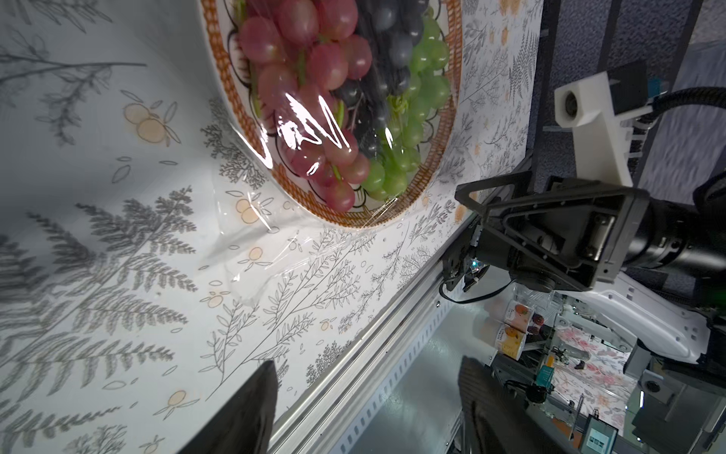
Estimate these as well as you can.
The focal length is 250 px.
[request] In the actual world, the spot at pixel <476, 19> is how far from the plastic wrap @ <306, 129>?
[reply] about 0.29 m
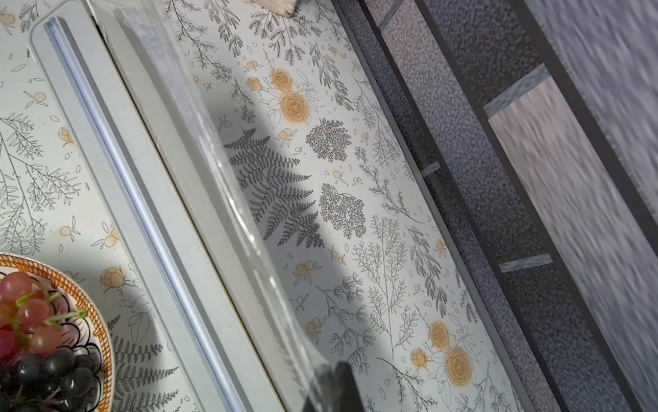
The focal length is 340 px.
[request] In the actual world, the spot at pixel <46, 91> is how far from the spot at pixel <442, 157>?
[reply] about 0.47 m
